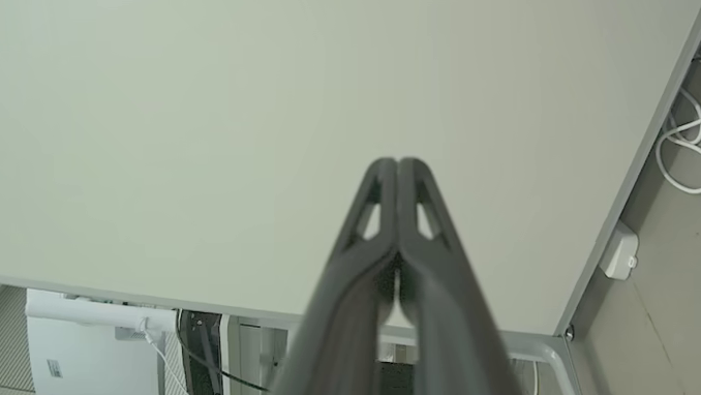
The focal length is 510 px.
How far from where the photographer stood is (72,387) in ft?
4.180

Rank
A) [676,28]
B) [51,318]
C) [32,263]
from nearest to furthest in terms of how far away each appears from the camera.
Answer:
[676,28] → [32,263] → [51,318]

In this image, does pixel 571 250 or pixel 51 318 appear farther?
pixel 51 318

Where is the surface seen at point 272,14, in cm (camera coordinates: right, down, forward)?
(-10.7, -24.9, 68.3)

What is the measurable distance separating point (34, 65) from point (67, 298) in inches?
22.06

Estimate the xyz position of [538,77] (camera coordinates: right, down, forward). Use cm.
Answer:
(27.2, -17.5, 70.1)

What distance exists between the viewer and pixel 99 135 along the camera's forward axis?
2.682ft

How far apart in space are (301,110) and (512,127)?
12.71 inches

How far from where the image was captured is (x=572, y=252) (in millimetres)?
890

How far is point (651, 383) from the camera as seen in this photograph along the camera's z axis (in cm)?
79.5

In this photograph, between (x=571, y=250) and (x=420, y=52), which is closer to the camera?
(x=420, y=52)

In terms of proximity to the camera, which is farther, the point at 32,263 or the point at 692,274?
the point at 32,263

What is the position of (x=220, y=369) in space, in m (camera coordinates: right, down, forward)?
(-0.278, 0.370, 1.166)

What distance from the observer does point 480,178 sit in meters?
0.811

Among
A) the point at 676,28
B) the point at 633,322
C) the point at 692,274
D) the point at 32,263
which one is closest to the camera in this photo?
the point at 676,28

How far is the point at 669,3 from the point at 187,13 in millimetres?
658

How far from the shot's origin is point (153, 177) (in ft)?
2.819

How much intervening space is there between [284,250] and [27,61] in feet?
1.604

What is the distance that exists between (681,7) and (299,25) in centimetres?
52.7

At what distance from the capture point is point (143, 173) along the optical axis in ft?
2.807

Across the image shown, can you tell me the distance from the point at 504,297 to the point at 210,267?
1.803 feet

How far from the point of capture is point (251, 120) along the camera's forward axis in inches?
30.78

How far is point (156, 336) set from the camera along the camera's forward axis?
116.7 cm
